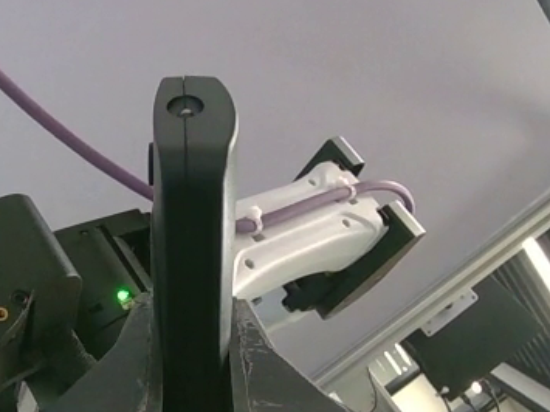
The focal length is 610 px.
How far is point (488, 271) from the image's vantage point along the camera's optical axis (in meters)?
0.996

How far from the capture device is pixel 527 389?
4165 millimetres

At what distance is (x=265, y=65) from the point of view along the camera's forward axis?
87.3 centimetres

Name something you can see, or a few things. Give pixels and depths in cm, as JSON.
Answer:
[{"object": "slim black plastic remote control", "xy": [195, 175], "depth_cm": 8.4}]

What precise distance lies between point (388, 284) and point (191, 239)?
36.18 inches

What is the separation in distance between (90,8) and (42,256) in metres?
0.705

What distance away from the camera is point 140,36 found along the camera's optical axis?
2.698 feet

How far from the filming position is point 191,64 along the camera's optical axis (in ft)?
2.774

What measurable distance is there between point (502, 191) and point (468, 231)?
8.3cm

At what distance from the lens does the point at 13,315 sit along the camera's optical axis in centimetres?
16.6

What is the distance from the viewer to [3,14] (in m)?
0.772

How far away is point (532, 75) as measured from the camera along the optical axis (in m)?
0.982

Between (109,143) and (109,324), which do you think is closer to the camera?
(109,324)

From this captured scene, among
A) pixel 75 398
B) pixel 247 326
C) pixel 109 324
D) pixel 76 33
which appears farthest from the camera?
pixel 76 33

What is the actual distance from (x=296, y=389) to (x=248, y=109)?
2.623 ft

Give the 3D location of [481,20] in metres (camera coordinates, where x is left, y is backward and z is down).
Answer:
(-0.307, -0.947, -0.278)

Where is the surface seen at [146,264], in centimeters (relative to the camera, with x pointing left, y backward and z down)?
(6.1, -28.4, 2.8)

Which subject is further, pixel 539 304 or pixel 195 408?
pixel 539 304
